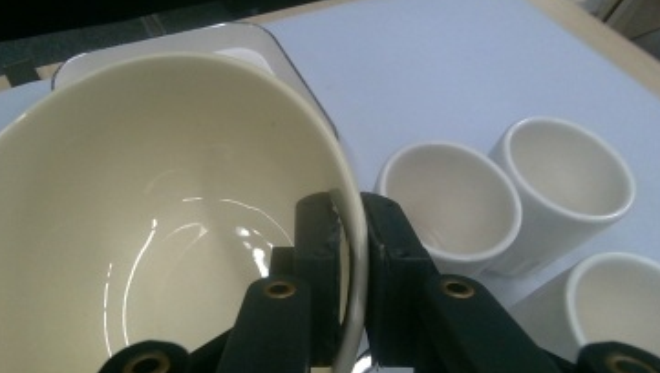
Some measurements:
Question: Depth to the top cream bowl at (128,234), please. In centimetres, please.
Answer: 12.5 centimeters.

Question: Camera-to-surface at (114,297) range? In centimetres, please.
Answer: 11.8 centimeters.

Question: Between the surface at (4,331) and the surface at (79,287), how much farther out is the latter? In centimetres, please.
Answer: 2.0 centimeters.

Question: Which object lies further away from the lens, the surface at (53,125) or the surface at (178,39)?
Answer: The surface at (178,39).

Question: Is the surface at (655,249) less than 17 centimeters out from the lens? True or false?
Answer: False.

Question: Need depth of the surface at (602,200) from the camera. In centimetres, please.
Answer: 20.1 centimeters.

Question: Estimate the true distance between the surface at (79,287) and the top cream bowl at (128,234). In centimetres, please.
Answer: 2.1 centimeters.

